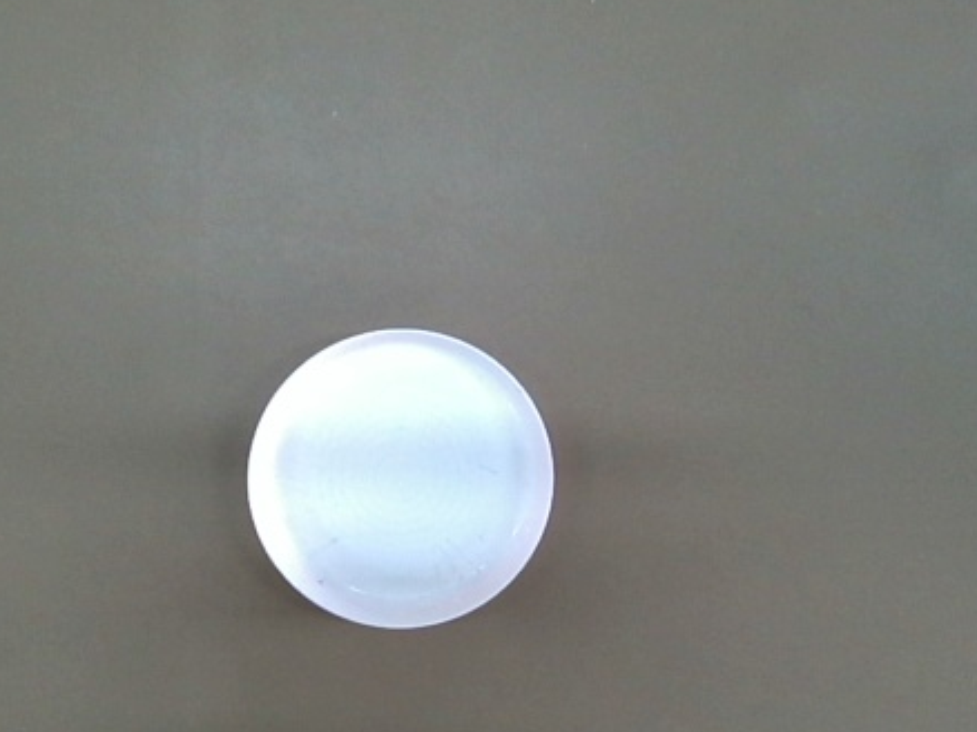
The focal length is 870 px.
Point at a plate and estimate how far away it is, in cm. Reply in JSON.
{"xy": [398, 463], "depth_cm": 53.7}
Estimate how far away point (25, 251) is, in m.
0.512
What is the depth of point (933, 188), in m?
0.515
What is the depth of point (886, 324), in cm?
52.9
